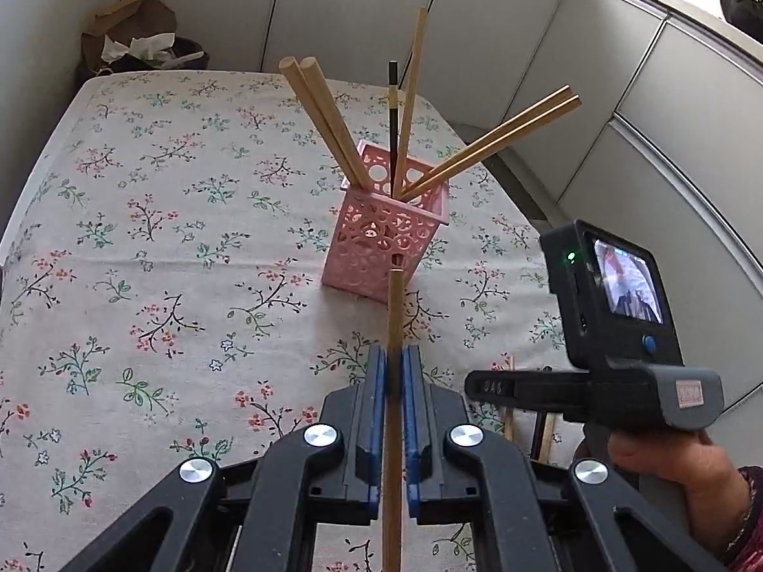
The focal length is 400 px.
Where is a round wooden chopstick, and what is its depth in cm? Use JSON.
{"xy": [477, 151], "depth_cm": 28.9}
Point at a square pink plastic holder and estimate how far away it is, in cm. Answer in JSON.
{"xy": [376, 226], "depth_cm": 28.5}
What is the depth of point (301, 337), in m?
0.289
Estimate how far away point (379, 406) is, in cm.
9.3
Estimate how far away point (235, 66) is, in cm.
88.3
